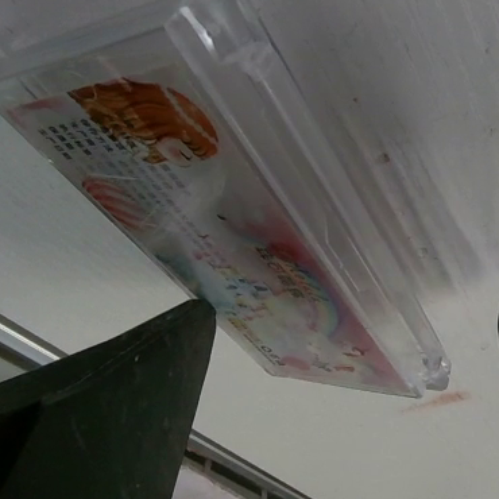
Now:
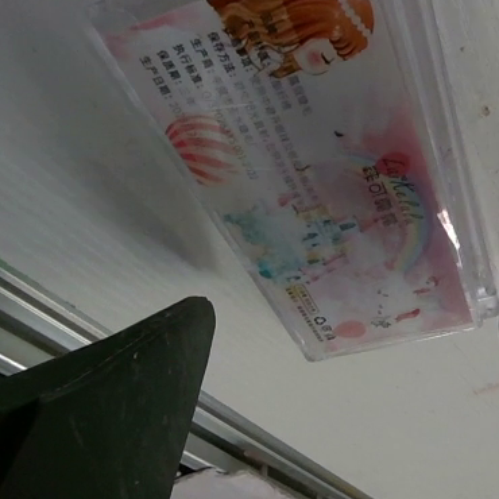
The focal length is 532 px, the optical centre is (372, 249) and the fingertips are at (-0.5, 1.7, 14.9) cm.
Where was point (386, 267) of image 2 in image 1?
[309, 328]
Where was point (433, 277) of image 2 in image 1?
[357, 347]
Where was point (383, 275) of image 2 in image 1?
[309, 333]
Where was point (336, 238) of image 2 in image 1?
[254, 294]
